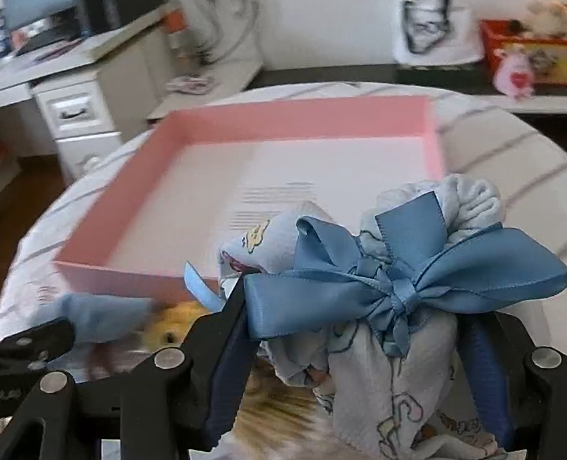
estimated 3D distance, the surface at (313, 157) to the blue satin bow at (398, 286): 0.354 meters
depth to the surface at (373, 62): 1.460 meters
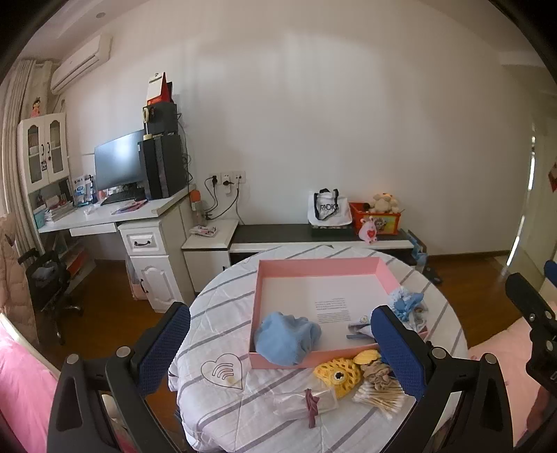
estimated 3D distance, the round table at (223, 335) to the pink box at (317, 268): 0.268 meters
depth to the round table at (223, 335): 0.364 meters
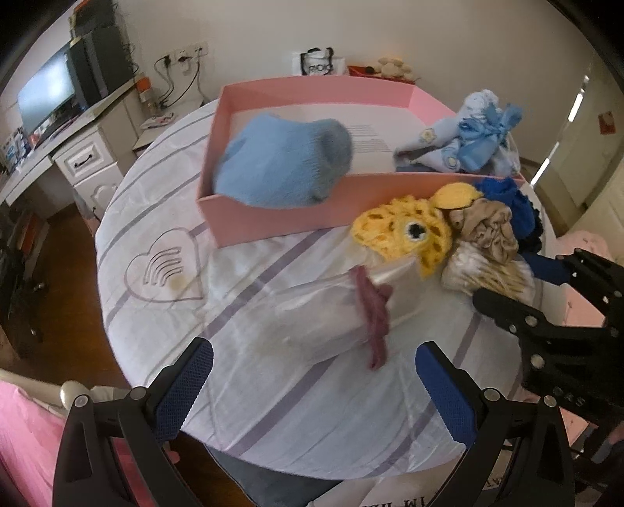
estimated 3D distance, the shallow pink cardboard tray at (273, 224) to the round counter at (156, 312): 0.103 meters
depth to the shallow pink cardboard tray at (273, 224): 0.165 meters
